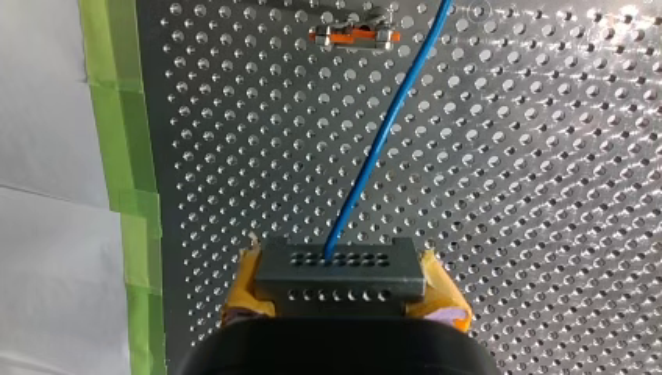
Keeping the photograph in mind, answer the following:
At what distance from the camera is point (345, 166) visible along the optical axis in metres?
0.400

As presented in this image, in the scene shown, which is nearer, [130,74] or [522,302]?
[130,74]

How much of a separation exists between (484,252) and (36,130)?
0.420 meters

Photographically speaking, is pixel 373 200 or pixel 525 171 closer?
pixel 525 171

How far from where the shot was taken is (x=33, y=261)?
50.2cm

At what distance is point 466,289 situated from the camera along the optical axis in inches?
16.90

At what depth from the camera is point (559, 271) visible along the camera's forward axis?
0.408 meters

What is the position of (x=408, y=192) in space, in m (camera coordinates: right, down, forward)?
(0.064, -0.007, 0.400)

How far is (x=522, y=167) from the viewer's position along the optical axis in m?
0.378

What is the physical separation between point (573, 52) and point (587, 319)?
23.4cm

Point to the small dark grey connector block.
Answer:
(339,274)

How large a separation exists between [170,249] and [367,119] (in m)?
0.232

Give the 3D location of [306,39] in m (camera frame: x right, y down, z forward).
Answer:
(-0.020, -0.124, 0.364)

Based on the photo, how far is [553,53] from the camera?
34.2 cm

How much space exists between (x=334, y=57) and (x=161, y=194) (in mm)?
205

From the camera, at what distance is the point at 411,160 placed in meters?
0.388

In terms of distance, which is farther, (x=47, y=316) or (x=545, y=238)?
(x=47, y=316)

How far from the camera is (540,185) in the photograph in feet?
1.249
